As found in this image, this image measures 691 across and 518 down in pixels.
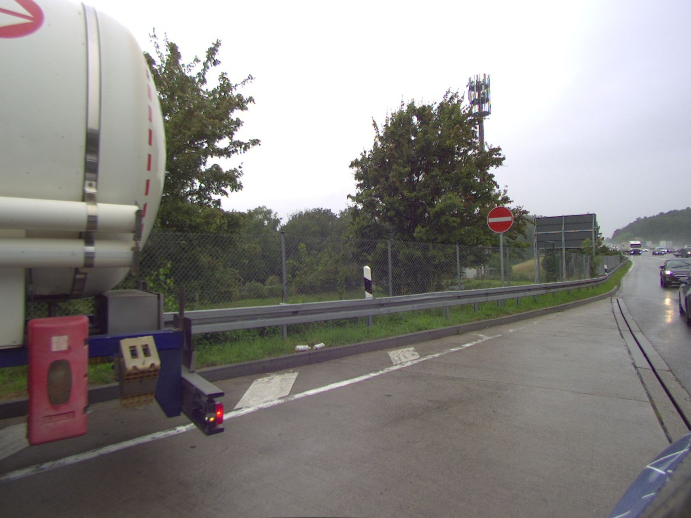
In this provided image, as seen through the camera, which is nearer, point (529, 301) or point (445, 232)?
point (529, 301)

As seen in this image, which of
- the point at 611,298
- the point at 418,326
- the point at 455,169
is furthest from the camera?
the point at 455,169

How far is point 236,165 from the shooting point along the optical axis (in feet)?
44.8

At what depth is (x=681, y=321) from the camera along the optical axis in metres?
11.1

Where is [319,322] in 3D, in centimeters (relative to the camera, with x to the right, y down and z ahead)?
(-50, 116, 812)

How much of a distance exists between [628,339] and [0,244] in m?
9.84

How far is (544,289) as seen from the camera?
43.6ft

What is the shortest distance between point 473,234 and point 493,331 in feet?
32.4

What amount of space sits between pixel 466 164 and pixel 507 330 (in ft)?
34.3

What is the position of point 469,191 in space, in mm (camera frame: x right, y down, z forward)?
(5742, -3021, 20305)

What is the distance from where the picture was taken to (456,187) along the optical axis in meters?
18.8

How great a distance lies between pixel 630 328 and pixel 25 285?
36.7 feet

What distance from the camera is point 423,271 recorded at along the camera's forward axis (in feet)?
72.0

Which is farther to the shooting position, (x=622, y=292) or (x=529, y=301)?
(x=622, y=292)

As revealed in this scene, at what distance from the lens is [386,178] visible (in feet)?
64.9

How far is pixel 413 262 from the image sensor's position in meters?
20.2

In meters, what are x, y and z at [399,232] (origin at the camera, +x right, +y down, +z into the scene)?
(2.34, -1.10, 18.72)

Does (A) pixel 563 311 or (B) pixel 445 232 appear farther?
(B) pixel 445 232

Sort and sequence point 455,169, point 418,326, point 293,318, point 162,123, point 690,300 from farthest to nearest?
point 455,169 → point 690,300 → point 418,326 → point 293,318 → point 162,123

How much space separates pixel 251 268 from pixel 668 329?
68.7 m

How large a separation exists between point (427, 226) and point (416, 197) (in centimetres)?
148

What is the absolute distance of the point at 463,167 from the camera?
1805 cm

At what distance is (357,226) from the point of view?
18974 mm
